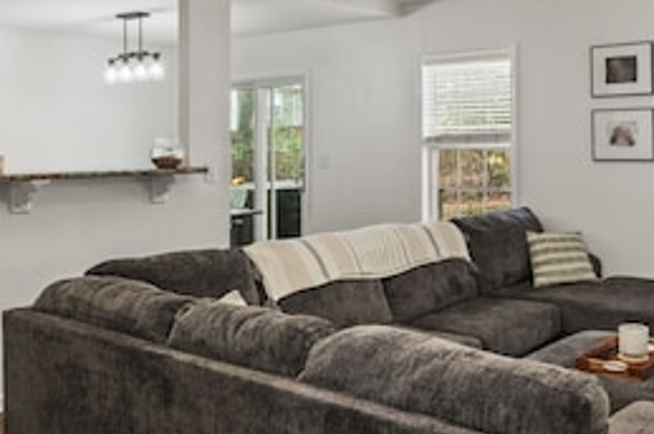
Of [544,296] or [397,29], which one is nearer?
[544,296]

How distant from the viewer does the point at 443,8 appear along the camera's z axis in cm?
575

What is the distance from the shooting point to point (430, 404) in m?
1.68

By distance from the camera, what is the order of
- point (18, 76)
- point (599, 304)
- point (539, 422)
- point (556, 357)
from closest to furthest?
1. point (539, 422)
2. point (556, 357)
3. point (599, 304)
4. point (18, 76)

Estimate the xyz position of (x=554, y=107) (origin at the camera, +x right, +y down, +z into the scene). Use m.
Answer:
(1.65, -0.79, 5.17)

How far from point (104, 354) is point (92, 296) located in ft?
0.89

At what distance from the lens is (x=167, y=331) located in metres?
2.39

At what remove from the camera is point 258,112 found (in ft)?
24.1

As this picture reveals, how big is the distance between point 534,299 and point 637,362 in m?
1.49

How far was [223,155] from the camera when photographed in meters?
4.76

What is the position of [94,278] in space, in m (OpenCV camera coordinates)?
(-0.78, 0.20, 2.88)

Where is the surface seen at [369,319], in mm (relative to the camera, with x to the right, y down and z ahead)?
(246, 511, 3941)

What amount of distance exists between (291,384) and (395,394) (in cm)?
31

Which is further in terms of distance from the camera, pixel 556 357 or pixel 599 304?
pixel 599 304

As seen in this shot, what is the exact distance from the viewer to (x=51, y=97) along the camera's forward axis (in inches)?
293

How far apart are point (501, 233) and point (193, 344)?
302cm

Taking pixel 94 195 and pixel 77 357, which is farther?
pixel 94 195

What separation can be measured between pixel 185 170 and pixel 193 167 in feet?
0.33

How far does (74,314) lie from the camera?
273cm

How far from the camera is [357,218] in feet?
21.4

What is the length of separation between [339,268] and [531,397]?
98.0 inches

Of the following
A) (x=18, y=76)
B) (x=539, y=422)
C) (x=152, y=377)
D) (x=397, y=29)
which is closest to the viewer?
(x=539, y=422)

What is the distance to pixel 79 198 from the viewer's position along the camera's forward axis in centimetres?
443
